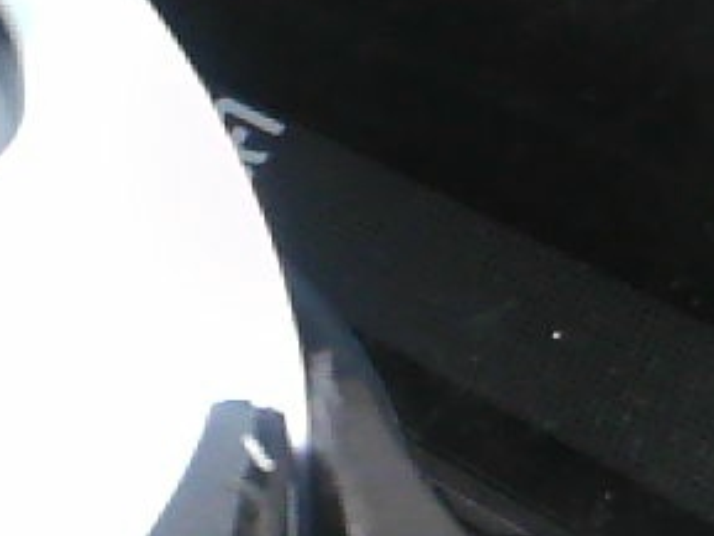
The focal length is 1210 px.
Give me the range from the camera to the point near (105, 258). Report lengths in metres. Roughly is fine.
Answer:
about 0.13 m
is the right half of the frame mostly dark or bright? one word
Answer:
Dark
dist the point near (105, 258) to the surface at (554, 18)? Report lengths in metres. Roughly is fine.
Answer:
about 0.11 m
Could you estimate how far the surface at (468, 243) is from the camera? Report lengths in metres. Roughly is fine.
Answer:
about 0.20 m
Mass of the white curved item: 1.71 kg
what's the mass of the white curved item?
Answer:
1.71 kg
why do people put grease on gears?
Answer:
It cuts friction and wear between the teeth as they mesh.
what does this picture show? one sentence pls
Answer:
A blurry close-up of a large overexposed white surface with a curved edge against a dark background, with greyish shapes at the bottom.
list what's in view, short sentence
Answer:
A big bright white curved shape, a dark textured band with a pale marking, and some blurry grey pieces along the bottom.
